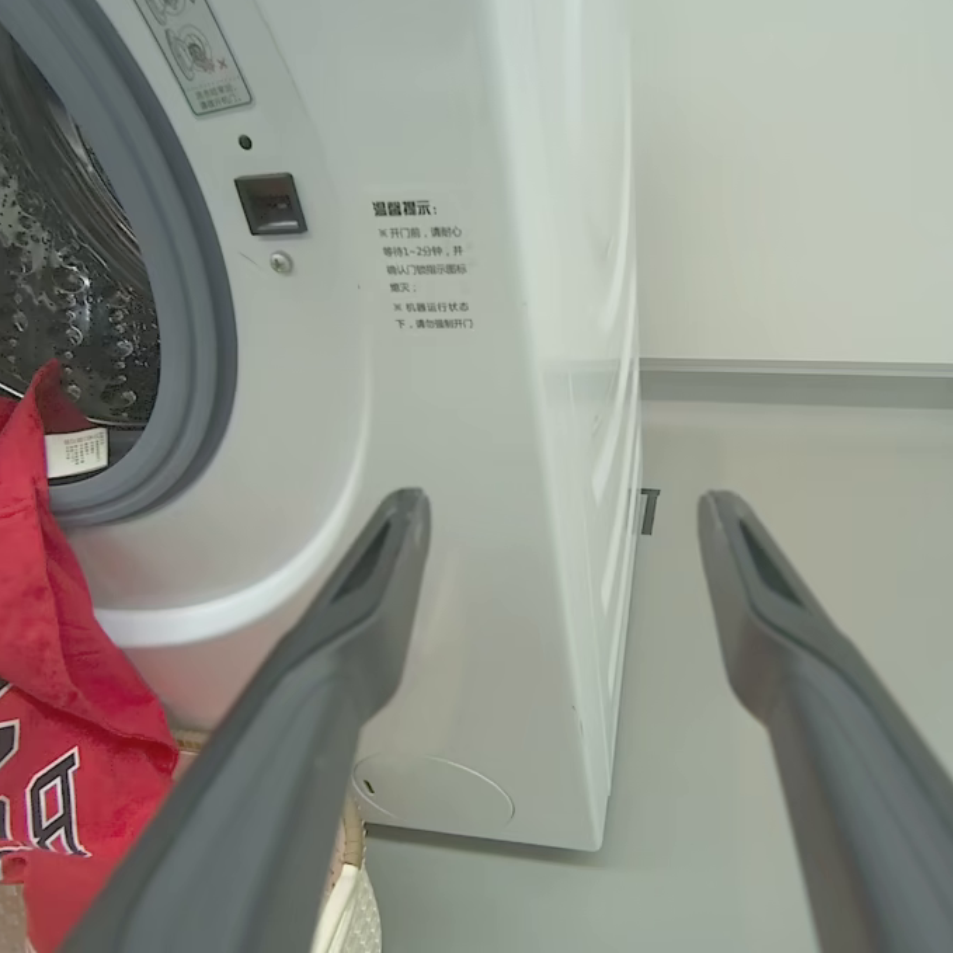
grip width for the Chinese notice @ (x=421, y=246) (cm):
3.3
the Chinese notice @ (x=421, y=246) tip-to-tip length (cm):
4.7
